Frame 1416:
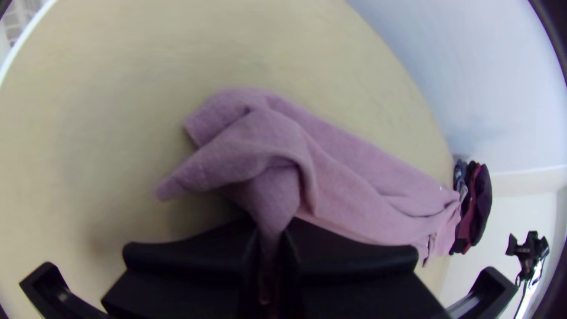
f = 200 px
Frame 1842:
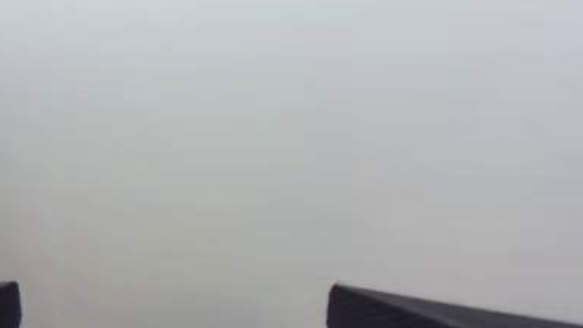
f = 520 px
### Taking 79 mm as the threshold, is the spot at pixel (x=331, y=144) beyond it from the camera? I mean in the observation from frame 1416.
yes

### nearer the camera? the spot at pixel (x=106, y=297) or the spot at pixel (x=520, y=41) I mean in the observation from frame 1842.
the spot at pixel (x=520, y=41)

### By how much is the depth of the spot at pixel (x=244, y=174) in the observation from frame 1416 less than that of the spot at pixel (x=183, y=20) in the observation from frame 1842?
488 mm

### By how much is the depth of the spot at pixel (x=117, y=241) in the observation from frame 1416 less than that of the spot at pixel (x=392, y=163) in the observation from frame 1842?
500 mm

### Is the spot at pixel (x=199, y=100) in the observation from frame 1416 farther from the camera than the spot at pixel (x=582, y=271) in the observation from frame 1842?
no

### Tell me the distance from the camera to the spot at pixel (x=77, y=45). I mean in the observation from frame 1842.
around 599 mm

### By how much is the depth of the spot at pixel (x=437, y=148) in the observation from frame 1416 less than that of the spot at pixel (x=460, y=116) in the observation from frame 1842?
214 mm

